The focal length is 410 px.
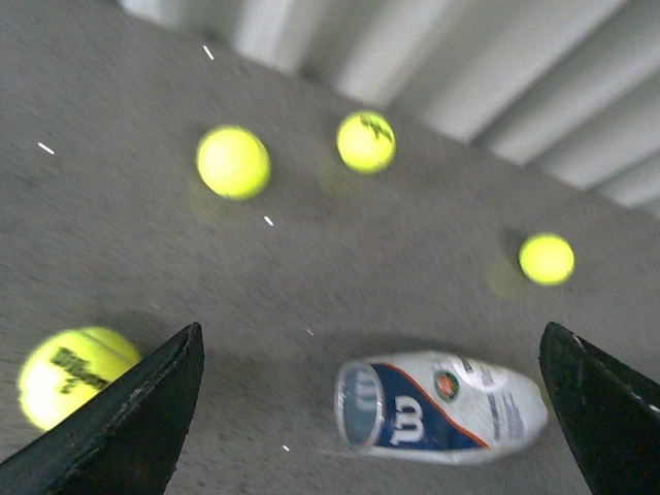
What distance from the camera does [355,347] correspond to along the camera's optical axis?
0.415 meters

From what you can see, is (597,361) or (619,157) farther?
(619,157)

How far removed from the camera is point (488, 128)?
2.056 feet

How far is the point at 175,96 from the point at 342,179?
213 mm

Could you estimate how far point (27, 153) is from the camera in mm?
354

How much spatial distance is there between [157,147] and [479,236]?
427 mm

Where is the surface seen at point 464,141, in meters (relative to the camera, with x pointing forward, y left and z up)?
(0.633, -0.208, 0.172)

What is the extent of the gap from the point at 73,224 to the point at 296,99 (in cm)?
31.7

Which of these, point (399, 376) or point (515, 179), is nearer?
point (399, 376)

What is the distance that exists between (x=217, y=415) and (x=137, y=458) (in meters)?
0.280

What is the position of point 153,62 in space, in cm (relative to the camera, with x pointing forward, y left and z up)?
(46.1, 19.9, 21.6)

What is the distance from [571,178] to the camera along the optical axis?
2.321 ft

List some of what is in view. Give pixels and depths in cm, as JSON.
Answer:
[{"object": "tennis can", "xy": [441, 406], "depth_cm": 33.9}]

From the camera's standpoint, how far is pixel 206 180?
0.387m

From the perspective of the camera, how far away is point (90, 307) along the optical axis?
322 millimetres

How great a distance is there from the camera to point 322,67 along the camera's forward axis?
543 millimetres

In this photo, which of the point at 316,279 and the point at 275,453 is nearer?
the point at 275,453

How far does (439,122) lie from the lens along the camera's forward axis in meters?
0.609
